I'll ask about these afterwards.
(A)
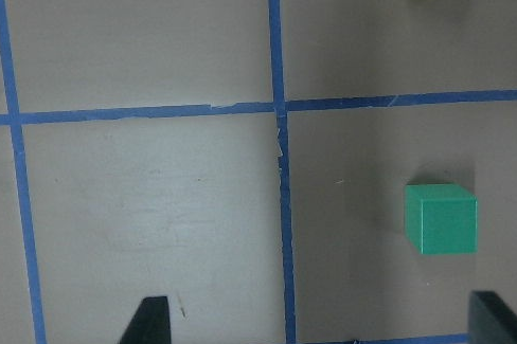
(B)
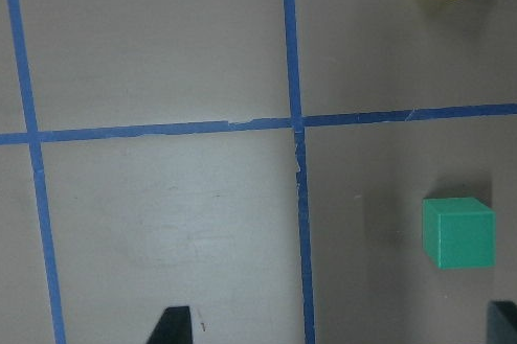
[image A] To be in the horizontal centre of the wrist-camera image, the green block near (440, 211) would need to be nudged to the left.
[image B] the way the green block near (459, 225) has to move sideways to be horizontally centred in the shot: left.
